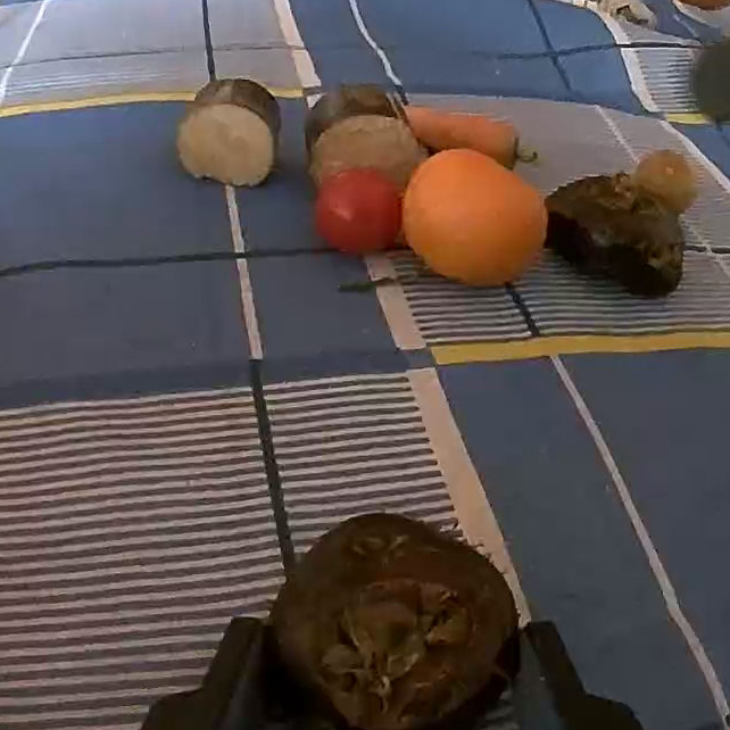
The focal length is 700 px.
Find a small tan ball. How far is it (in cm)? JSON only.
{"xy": [669, 177], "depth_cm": 22.7}
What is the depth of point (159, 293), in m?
0.177
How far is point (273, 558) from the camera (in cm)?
13.6
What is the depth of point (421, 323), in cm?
18.5
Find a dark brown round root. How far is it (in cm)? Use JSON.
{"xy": [396, 630], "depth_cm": 10.6}
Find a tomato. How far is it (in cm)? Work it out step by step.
Location: (358, 212)
Opposite edges: (315, 212), (400, 212)
Size in the image = 400 − 315 = 85 px
Actual size ≈ 2.4 cm
Depth = focal length × actual size ÷ size in the image = 700 × 2.4 ÷ 85 = 19.8 cm
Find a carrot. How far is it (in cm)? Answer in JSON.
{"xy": [464, 130], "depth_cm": 23.1}
